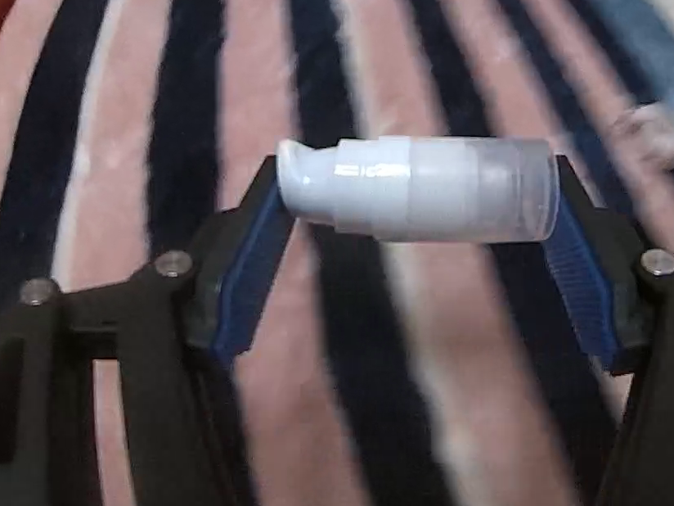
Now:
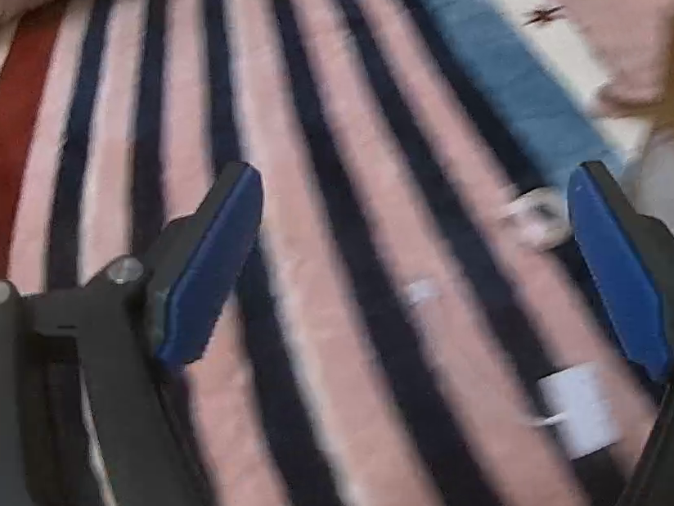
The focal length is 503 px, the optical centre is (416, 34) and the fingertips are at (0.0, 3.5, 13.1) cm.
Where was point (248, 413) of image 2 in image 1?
[309, 323]
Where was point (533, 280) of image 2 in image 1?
[654, 197]
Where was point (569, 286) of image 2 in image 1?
out of view
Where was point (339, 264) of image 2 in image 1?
[447, 133]
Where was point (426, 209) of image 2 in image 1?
[545, 96]
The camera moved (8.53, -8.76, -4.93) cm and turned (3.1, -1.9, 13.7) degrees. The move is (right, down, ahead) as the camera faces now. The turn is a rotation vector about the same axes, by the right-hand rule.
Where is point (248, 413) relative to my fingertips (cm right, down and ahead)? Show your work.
In image 1: (309, 323)
Lens distortion: too large to triangulate
Depth ≈ 20.6 cm
Right of the camera ≈ -9.2 cm
Down from the camera ≈ 20.8 cm
From the fingertips = (right, down, depth) - fingertips = (-9.2, 20.8, 20.6) - (0.0, 3.5, 13.1) = (-9.2, 17.3, 7.5) cm
Is that point where the fingertips would close? no
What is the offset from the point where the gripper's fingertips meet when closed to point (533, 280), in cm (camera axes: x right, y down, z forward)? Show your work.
In image 1: (654, 197)
Lens distortion: too large to triangulate
Depth ≈ 28.5 cm
Right of the camera ≈ 7.4 cm
Down from the camera ≈ 15.6 cm
From the fingertips = (right, down, depth) - fingertips = (7.4, 15.6, 28.5) - (0.0, 3.5, 13.1) = (7.4, 12.1, 15.4) cm
Is that point where the fingertips would close? no
